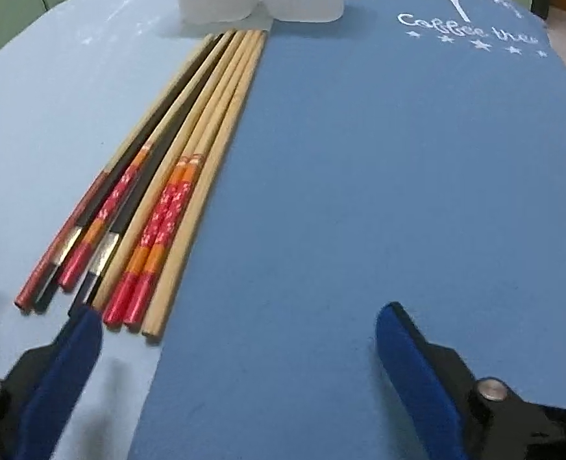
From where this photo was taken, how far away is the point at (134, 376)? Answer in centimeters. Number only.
12.4
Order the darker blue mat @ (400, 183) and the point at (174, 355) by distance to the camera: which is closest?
point at (174, 355)
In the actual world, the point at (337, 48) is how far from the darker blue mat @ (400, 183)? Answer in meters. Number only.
0.134
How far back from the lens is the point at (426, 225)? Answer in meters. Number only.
0.159
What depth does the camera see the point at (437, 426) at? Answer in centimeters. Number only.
7.4
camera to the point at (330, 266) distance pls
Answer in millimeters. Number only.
149
